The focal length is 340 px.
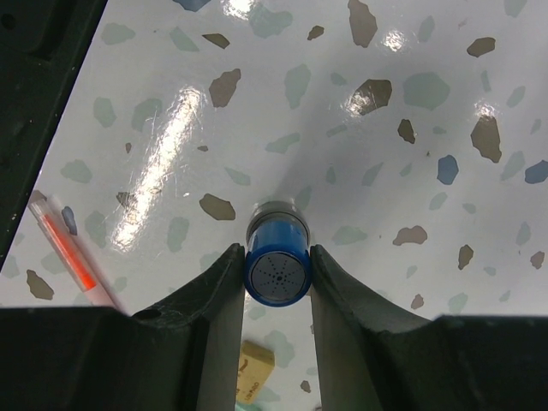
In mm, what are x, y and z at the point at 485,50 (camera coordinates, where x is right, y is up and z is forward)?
(101, 79, 164)

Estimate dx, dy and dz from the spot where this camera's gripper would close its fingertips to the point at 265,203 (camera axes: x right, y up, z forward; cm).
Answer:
(-0.7, 2.2, 3.2)

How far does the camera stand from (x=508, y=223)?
0.622 ft

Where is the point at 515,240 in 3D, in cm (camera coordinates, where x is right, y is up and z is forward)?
(13.6, -1.7, 19.3)

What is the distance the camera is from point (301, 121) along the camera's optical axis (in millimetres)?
171

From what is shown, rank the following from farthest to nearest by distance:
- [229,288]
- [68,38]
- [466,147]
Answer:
[466,147] > [68,38] > [229,288]

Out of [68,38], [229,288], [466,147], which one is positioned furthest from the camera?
[466,147]

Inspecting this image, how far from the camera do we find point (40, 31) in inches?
5.88

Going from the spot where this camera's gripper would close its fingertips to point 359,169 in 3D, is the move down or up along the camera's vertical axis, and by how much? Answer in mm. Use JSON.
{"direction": "up", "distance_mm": 39}

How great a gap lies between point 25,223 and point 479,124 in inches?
9.75

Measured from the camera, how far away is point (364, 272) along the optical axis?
195mm

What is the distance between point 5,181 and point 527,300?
30.3 cm

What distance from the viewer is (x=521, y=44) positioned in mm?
164

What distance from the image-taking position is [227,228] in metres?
0.185

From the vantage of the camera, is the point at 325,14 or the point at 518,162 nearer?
the point at 325,14

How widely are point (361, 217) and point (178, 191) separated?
0.100 m

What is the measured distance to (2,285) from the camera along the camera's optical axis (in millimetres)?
190

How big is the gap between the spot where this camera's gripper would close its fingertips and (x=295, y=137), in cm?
6.1

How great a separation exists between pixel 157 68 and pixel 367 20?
10.4 cm

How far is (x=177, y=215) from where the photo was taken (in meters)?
0.182

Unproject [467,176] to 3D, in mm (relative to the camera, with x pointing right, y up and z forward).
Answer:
(101, 18, 181)

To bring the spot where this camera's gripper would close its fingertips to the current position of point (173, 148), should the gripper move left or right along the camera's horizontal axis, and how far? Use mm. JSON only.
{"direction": "left", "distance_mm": 54}

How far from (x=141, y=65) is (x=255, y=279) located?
12.4 centimetres

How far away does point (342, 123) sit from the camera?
17.2cm

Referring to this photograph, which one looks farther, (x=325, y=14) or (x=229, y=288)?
(x=325, y=14)

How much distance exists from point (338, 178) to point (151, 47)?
0.113 metres

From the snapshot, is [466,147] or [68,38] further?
[466,147]
